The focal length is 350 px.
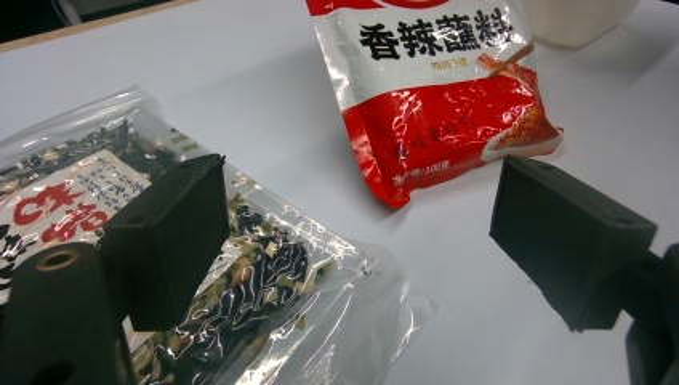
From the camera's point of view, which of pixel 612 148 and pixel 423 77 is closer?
pixel 423 77

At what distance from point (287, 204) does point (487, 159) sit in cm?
13.0

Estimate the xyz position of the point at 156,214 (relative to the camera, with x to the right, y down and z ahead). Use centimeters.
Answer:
(-3.7, 0.4, 6.9)

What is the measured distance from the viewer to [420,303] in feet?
0.536

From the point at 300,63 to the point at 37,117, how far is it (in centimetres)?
20.4

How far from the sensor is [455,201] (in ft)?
0.682

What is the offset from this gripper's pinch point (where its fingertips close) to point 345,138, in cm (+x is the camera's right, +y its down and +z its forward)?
(-0.1, -3.3, 13.6)

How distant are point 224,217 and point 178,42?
30.7 cm

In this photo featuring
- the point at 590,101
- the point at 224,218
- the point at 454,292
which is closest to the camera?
the point at 224,218

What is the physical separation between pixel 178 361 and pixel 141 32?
34.0 centimetres

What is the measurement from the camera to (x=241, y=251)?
16.6 centimetres

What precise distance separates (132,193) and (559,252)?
0.193 meters

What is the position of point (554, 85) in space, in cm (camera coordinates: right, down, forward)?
(18.6, -9.2, 29.8)

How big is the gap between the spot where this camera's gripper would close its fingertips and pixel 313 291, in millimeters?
71

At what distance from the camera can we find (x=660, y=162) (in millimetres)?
235

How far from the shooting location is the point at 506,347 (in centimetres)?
15.2

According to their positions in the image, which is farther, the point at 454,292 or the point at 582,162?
the point at 582,162

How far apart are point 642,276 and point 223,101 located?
0.266 metres

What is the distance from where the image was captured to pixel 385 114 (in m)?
0.199

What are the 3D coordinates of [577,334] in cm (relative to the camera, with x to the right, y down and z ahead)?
(10.8, 6.4, 15.6)

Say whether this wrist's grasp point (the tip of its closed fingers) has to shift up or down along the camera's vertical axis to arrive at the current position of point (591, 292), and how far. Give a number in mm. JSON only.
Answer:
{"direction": "down", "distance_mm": 25}

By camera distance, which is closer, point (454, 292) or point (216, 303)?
point (216, 303)

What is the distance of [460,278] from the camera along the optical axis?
0.569ft

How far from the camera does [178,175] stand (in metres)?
0.088

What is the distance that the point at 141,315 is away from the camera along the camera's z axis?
0.070 meters

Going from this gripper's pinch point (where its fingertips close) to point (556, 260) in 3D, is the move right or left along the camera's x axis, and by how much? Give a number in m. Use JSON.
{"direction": "right", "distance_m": 0.044}

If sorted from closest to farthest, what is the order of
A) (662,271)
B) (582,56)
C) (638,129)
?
1. (662,271)
2. (638,129)
3. (582,56)
